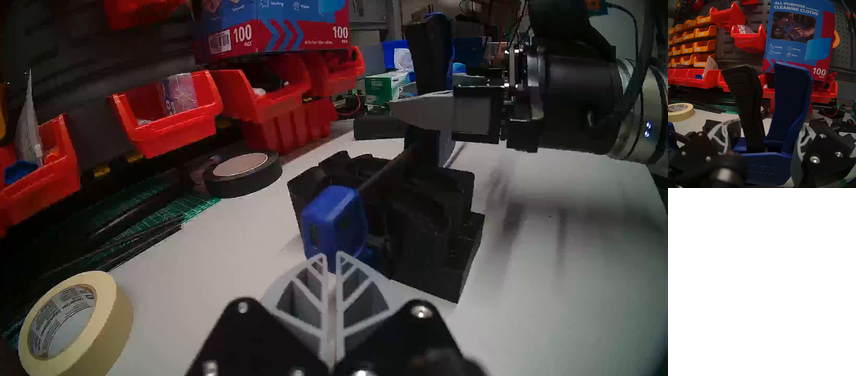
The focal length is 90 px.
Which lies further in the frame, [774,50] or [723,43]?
[723,43]

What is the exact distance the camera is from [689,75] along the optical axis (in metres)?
0.336

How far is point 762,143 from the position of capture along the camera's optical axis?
0.083m

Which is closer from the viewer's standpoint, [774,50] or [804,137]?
[804,137]

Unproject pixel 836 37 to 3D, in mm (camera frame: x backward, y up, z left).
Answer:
(-322, 241, -320)

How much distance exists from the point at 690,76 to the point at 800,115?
0.427m

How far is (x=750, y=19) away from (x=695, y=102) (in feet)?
1.544

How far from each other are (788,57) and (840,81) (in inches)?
12.62

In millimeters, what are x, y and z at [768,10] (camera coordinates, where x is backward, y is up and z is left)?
(-389, 408, -34)

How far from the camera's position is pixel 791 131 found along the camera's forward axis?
7.6cm

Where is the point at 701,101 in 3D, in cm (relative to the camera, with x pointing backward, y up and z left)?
(-41.0, -3.6, 28.8)

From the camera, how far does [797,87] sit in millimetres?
69

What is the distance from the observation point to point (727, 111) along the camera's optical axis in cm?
35.0

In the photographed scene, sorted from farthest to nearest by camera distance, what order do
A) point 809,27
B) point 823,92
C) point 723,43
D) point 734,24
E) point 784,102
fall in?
point 723,43 → point 734,24 → point 823,92 → point 809,27 → point 784,102

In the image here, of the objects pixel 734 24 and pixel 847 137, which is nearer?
pixel 847 137

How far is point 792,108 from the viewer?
7.2cm

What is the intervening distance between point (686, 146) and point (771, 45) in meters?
0.257

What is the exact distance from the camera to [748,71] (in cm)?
6.6

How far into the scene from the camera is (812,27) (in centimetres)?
20.4

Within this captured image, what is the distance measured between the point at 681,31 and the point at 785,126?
2.429ft

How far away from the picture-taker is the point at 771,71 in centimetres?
25.1

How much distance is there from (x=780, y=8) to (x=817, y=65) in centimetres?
17.7

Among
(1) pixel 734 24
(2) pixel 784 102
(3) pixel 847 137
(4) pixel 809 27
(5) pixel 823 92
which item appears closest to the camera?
(2) pixel 784 102
